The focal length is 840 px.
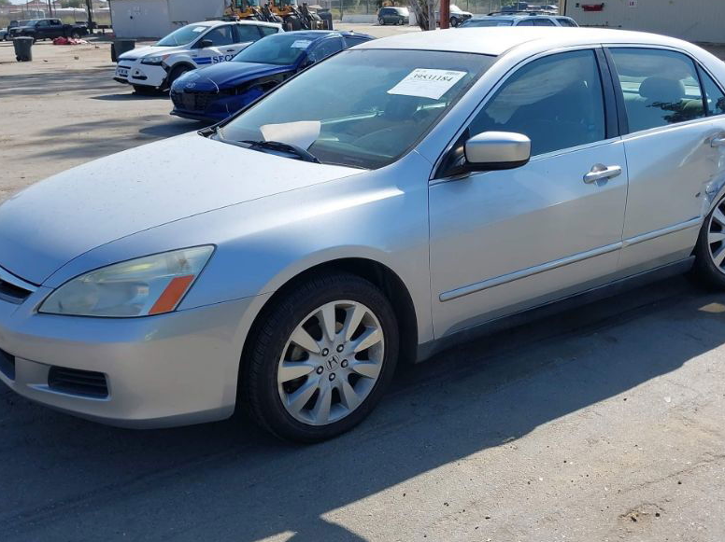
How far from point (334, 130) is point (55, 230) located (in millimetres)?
1419

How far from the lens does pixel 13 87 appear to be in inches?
844

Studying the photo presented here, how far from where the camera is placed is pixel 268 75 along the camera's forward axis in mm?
12243

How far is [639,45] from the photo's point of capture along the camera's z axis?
4.68 m

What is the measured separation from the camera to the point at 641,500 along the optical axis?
318cm

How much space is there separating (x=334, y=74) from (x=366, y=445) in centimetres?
216

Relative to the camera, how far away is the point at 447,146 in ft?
12.4

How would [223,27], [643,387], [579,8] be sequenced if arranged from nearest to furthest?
1. [643,387]
2. [223,27]
3. [579,8]

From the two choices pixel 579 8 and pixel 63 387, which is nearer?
pixel 63 387

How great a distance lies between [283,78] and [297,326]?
9.57 m

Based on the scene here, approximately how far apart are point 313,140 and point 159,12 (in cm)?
5301

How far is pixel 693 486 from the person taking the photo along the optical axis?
3.26 metres

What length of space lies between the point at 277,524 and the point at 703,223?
3.14 metres

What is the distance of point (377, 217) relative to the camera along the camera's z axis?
351 centimetres

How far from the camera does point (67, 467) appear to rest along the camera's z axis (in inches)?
135

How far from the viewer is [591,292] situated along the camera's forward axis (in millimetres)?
4435

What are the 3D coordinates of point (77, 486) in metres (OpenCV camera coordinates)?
(-1.11, 0.84, 3.30)

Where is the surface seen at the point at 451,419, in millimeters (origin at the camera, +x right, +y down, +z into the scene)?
(400, 665, 3785)

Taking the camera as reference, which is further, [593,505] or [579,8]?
[579,8]

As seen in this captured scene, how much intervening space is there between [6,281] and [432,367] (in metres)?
2.06

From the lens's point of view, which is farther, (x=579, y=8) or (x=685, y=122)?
(x=579, y=8)

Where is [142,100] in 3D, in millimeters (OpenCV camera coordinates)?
(-4573, -3556, 17526)

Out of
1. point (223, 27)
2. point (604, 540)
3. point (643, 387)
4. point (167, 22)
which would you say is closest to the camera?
point (604, 540)
